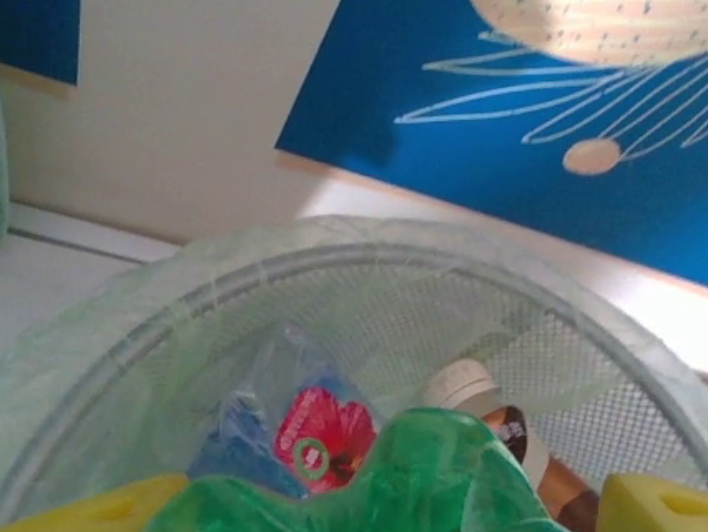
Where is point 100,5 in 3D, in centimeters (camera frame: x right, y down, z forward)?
(-13.2, -13.6, 34.7)

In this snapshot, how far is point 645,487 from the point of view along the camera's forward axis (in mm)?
82

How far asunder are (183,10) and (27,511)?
26.9cm

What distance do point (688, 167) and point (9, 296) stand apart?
463mm

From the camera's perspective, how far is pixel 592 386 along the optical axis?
24.3cm

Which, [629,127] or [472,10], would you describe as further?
[629,127]

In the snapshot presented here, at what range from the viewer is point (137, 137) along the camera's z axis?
43.3cm

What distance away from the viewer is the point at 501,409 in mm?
261

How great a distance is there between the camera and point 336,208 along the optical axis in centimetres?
48.2

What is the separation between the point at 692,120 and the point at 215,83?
284 mm

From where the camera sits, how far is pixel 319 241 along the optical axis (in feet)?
0.726

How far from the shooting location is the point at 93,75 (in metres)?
0.389

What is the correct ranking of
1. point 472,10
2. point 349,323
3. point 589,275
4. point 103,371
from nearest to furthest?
point 103,371 < point 349,323 < point 472,10 < point 589,275

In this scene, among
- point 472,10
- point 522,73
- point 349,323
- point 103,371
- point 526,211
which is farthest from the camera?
point 526,211

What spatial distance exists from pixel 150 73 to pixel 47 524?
34.8 cm

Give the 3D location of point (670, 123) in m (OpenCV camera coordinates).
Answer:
(0.191, -0.086, 0.383)

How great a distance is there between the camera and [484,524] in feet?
0.229

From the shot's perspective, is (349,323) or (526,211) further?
(526,211)

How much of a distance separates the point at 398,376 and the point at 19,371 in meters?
0.135

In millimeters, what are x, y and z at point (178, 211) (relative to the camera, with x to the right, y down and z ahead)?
(-132, -41, 501)

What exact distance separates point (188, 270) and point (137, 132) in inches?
10.27

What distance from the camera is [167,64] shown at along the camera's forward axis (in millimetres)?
377

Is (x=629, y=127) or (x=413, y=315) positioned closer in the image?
(x=413, y=315)
